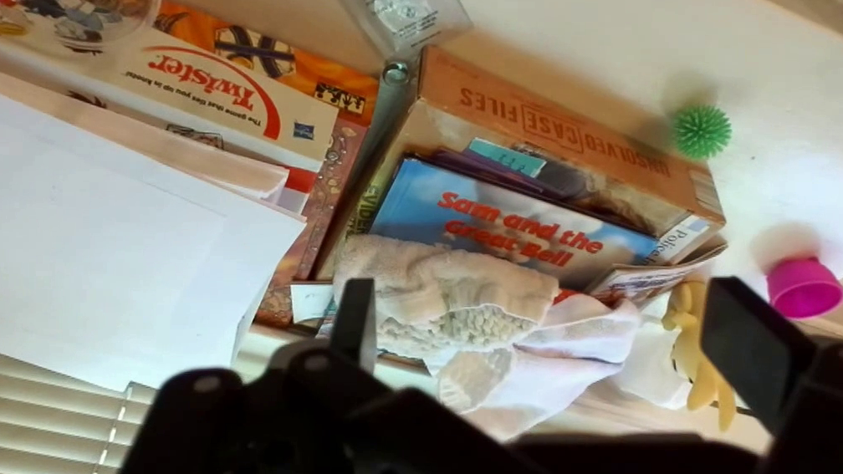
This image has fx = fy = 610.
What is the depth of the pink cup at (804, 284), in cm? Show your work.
True span ≈ 5.6 cm
Endpoints: (799, 258), (811, 317)
Span in the image = sqrt((811 - 799)^2 + (317 - 258)^2) = 60 px
Distance from the camera = focal length * true span / span in the image = 610 * 5.6 / 60 = 56.9 cm
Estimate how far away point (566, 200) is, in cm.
43.6
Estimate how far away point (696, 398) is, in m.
0.507
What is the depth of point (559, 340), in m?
0.498
